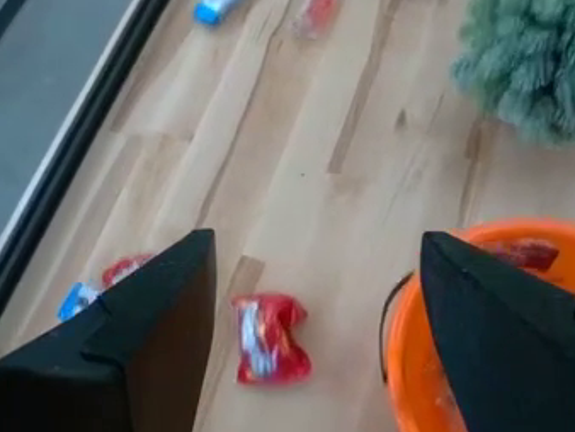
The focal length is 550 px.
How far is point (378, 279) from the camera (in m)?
0.45
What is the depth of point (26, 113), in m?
1.62
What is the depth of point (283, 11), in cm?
56.9
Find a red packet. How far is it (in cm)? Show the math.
Position in the image: (269, 337)
Endpoints: (270, 292), (274, 382)
Size in the image = sqrt((274 - 270)^2 + (382 - 292)^2) = 90 px
True size ≈ 6.6 cm
Distance = focal length * true size / size in the image = 550 * 6.6 / 90 = 40.3 cm
